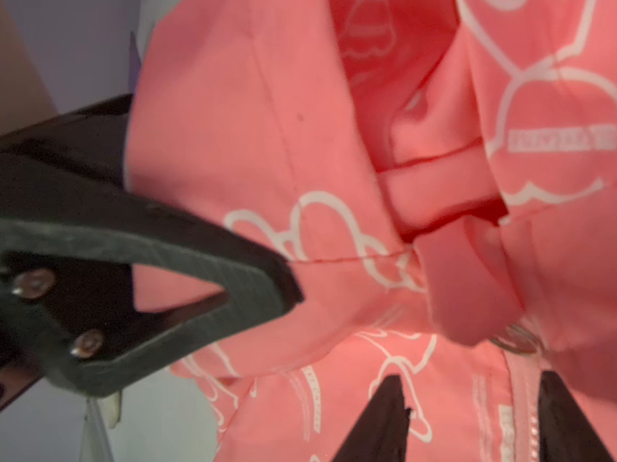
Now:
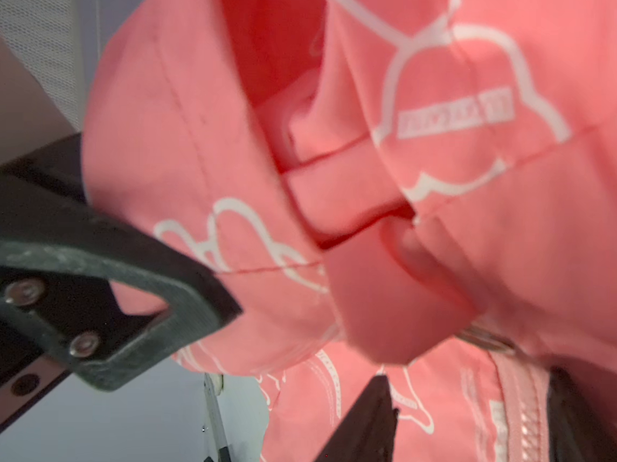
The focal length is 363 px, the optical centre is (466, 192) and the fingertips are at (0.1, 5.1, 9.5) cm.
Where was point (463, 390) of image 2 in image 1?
[473, 395]
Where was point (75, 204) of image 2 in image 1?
[116, 190]
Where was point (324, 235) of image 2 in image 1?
[410, 228]
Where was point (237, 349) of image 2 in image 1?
[271, 344]
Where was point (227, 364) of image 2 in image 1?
[241, 364]
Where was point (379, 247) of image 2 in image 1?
[464, 240]
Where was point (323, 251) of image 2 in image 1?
[405, 243]
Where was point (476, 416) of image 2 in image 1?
[481, 421]
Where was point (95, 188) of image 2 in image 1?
[139, 175]
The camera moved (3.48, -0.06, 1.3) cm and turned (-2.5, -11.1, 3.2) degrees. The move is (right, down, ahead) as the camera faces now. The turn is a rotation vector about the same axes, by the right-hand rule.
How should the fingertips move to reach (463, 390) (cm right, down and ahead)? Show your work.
In image 1: (473, 395)
Lens distortion: small
With the camera's turn undone = (473, 395) rotated by (2.5, 11.1, -3.2) degrees = (555, 377)
Parallax in x = 555 - 463 = 92 px
Pixels from centre = 555 - 466 = 89 px
Depth = (focal length * move right - pixels from centre * move ahead) / parallax = (363 * 3.48 - 89 * 1.3) / 92 = (1263.24 - 115.7) / 92 = 1147.54 / 92 = 12.5 cm
Right of the camera ≈ -0.1 cm
Down from the camera ≈ 6.4 cm
From the fingertips = (right, down, depth) - fingertips = (-0.1, 6.4, 12.5) - (0.1, 5.1, 9.5) = (-0.2, 1.3, 3.0) cm
Between the fingers? no
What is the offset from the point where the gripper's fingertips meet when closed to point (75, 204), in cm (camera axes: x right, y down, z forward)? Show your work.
In image 1: (116, 190)
Lens distortion: small
With the camera's turn undone = (116, 190) rotated by (2.5, 11.1, -3.2) degrees = (231, 191)
Parallax in x = 231 - 75 = 156 px
Pixels from centre = 231 - 466 = -235 px
Depth = (focal length * move right - pixels from centre * move ahead) / parallax = (363 * 3.48 - (-235) * 1.3) / 156 = (1263.24 - (-305.5)) / 156 = 1568.74 / 156 = 10.1 cm
Right of the camera = (x - centre x) * depth / focal length = (75 - 466) * 10.1 / 363 = -10.9 cm
Down from the camera = (y - centre y) * depth / focal length = (204 - 192) * 10.1 / 363 = 0.3 cm
From the fingertips = (right, down, depth) - fingertips = (-10.9, 0.3, 10.1) - (0.1, 5.1, 9.5) = (-11.0, -4.8, 0.6) cm
Between the fingers? no
